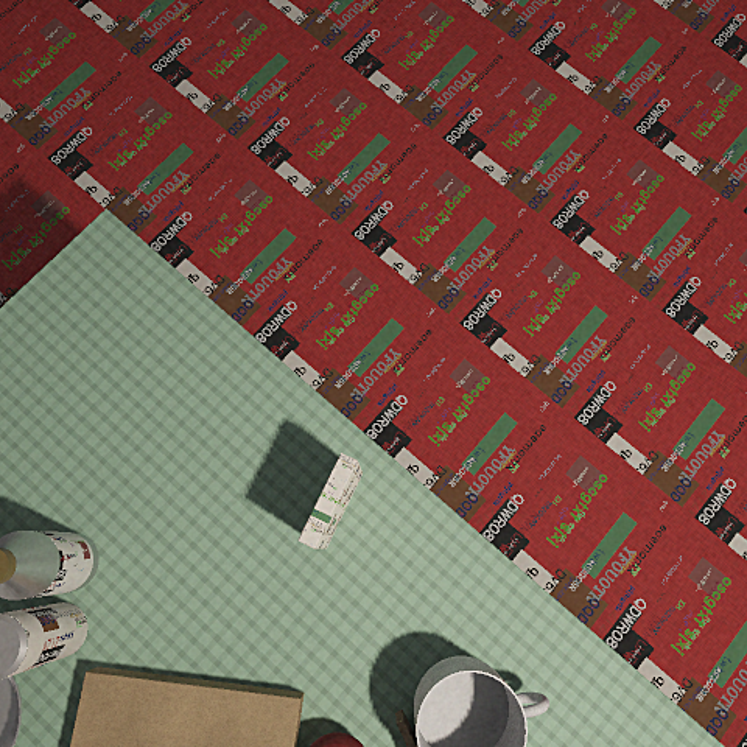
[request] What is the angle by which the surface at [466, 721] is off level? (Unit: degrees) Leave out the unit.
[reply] 0
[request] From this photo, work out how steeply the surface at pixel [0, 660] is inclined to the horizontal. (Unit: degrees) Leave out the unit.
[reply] 0
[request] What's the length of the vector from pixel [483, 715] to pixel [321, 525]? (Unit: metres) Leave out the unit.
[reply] 0.270
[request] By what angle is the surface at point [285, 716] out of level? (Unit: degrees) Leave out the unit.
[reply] 0
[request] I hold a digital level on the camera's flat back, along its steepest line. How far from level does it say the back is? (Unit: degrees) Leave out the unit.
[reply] 13
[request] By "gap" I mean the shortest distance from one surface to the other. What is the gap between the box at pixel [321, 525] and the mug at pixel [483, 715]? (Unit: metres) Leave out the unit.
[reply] 0.159
